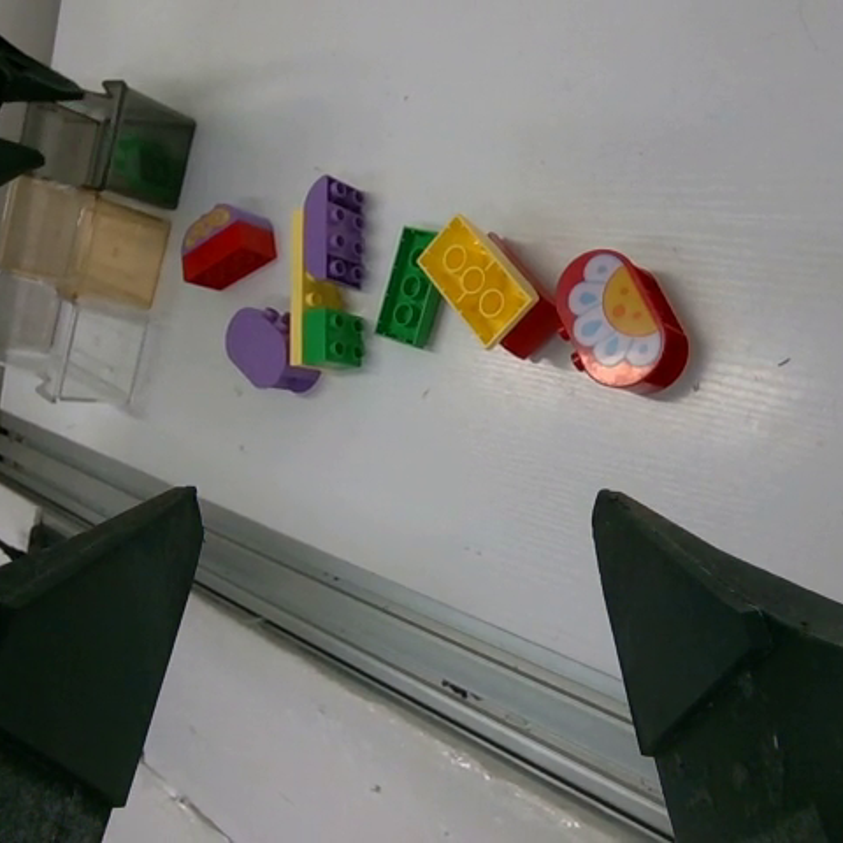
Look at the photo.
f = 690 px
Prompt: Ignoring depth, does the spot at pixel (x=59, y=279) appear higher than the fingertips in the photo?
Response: yes

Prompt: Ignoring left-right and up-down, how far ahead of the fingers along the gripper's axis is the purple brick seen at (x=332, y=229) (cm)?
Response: 26.0

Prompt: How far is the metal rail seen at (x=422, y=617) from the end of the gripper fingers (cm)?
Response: 25.5

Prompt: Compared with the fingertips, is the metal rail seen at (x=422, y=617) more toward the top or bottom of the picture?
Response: bottom

